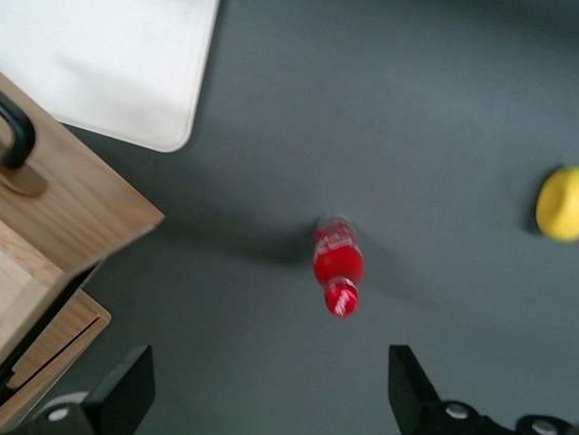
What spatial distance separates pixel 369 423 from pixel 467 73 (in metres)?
0.50

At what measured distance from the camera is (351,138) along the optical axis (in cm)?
48.9

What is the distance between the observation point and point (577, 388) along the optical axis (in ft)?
1.82

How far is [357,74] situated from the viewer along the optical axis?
1.536ft

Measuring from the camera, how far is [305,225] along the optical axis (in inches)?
20.60

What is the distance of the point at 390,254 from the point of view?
20.65 inches

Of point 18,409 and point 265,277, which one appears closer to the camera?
point 18,409

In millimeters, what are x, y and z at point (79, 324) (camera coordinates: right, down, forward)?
(-277, 141, 527)

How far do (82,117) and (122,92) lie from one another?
0.06m

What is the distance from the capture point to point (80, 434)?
0.09 meters

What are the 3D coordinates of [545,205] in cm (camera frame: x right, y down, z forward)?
(30.4, -1.4, 47.0)

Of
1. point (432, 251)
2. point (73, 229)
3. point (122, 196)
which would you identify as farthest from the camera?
point (432, 251)

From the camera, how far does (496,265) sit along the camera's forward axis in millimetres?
517

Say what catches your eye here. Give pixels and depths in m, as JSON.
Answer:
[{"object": "tray", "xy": [110, 43], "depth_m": 0.479}, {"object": "lemon", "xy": [567, 203], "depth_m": 0.442}, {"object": "red bottle", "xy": [337, 265], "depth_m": 0.381}]

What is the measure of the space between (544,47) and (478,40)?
7.4 centimetres

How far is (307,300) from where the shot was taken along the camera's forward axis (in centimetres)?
55.2

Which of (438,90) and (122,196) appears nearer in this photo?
(122,196)

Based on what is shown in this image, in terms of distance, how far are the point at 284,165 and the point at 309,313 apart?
0.21 metres
